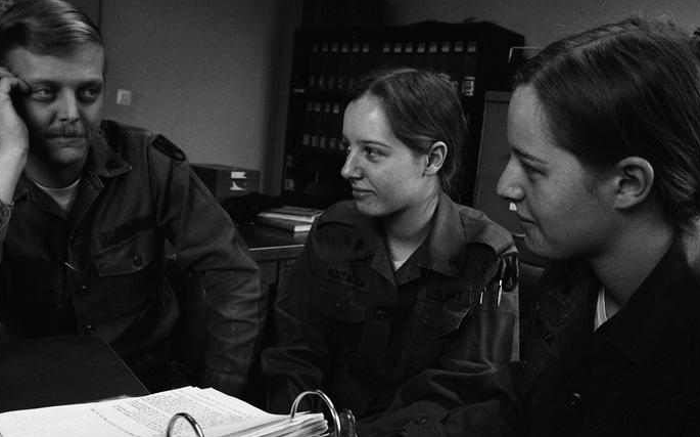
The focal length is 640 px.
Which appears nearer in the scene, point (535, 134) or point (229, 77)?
point (535, 134)

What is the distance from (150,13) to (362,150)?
10.2ft

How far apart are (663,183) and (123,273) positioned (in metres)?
1.10

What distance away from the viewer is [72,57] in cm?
128

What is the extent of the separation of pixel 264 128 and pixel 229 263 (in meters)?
3.55

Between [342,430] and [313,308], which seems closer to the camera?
[342,430]

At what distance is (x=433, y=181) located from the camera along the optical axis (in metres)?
1.45

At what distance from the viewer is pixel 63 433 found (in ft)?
1.95

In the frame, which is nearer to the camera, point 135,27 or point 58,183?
point 58,183

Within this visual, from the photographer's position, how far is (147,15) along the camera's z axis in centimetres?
402

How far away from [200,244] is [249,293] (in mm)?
164

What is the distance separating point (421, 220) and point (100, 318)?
29.7 inches

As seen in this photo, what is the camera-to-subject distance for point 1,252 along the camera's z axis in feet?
3.81

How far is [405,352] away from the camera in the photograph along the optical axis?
130 cm

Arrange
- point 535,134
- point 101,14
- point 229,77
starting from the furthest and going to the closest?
point 229,77 → point 101,14 → point 535,134

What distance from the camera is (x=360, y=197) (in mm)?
1430

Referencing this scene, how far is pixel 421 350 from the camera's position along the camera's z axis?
129cm

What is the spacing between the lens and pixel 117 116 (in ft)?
12.9

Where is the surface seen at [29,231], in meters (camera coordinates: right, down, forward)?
(-0.69, 0.03, 1.35)

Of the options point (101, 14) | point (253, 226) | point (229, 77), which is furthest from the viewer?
point (229, 77)

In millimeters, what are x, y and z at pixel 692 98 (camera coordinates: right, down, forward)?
(423, -147, 810)

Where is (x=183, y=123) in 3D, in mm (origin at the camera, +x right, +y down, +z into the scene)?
(-1129, -643, 4299)

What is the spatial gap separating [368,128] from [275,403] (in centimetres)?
63
